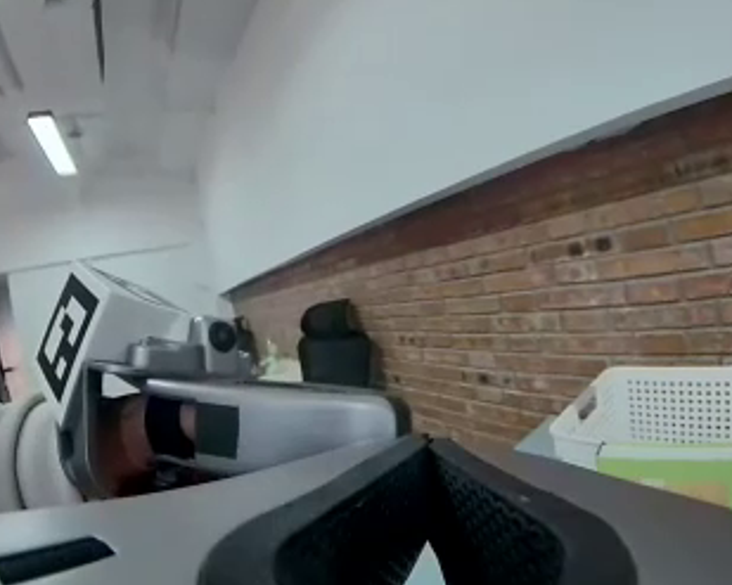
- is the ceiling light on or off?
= the ceiling light is on.
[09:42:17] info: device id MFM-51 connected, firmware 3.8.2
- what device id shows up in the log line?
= the device id is MFM-51.
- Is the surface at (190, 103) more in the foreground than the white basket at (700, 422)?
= No.
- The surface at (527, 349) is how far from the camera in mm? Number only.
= 923
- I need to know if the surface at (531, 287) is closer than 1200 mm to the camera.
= Yes.
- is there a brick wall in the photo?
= yes, there is.
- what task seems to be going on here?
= it's not clear, but a hand-held or robot gripper seems to be in use near another device with a black and white marker on it.
